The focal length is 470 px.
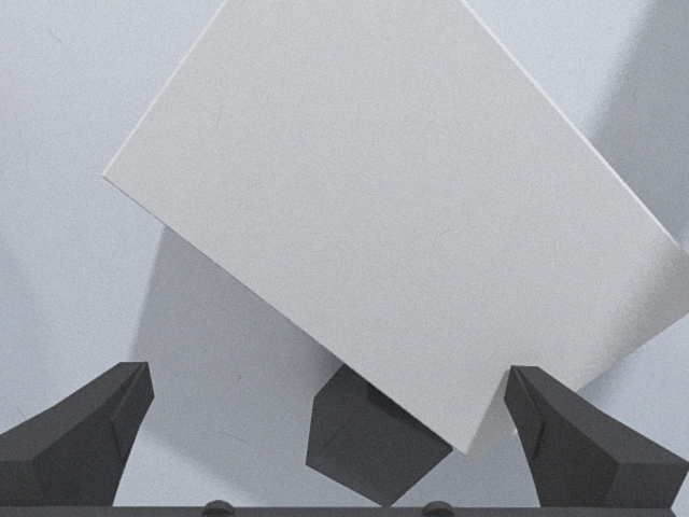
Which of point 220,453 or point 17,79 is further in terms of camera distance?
point 220,453

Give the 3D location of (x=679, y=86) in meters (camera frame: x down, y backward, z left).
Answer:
(-0.055, -0.149, -0.107)

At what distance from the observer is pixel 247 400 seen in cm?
20.6

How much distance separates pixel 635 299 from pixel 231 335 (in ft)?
0.468

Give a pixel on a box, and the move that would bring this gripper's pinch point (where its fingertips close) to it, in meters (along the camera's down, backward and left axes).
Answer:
(404,203), offset (-0.044, 0.017, -0.017)

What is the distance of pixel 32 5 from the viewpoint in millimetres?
145

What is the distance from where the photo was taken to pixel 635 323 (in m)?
0.116

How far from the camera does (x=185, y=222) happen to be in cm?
10.8

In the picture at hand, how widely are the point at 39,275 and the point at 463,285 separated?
0.538 feet

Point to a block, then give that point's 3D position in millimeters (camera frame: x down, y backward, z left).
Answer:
(369, 439), at (63, -163, -9)

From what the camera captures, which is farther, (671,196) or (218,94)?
(671,196)

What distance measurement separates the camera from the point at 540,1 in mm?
140

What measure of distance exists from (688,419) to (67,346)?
0.268 metres

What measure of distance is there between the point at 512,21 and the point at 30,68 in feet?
0.506

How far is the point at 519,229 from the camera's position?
0.349ft

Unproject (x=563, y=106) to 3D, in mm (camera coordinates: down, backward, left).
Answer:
(-50, -152, -71)

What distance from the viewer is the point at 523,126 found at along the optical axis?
97 mm

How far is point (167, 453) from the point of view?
22.0 cm

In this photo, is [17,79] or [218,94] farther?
[17,79]
